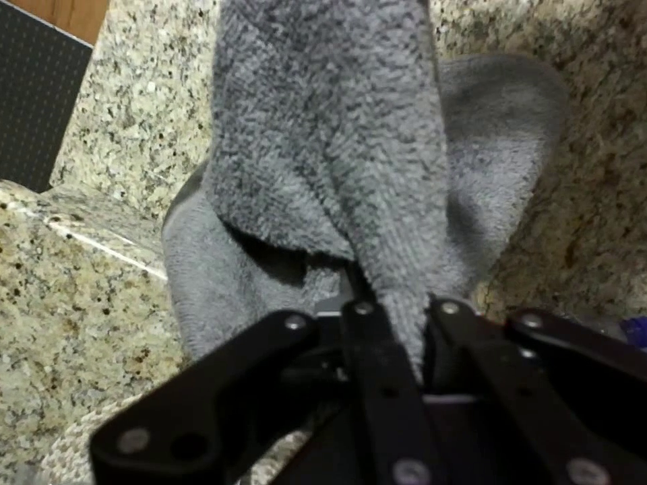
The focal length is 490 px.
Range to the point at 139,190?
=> 502 millimetres
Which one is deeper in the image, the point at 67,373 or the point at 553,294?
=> The point at 553,294
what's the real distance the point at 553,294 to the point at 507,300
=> 46 millimetres
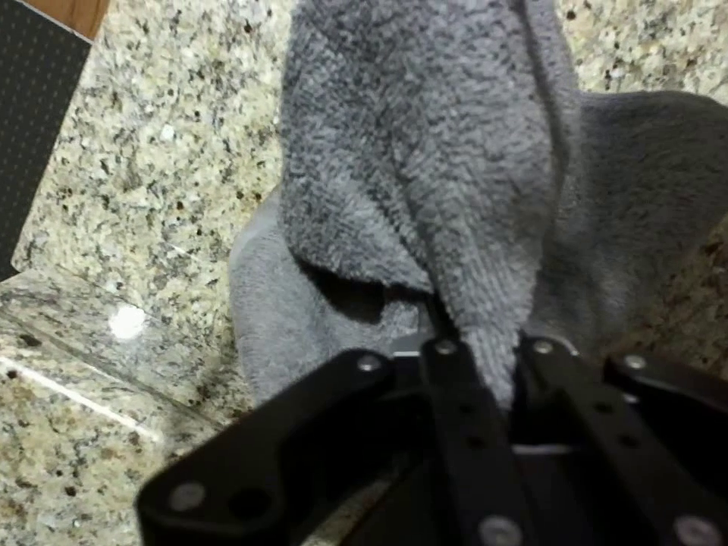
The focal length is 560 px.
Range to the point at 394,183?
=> 146 millimetres
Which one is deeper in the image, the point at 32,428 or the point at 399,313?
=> The point at 32,428
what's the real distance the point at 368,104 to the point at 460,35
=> 28 millimetres
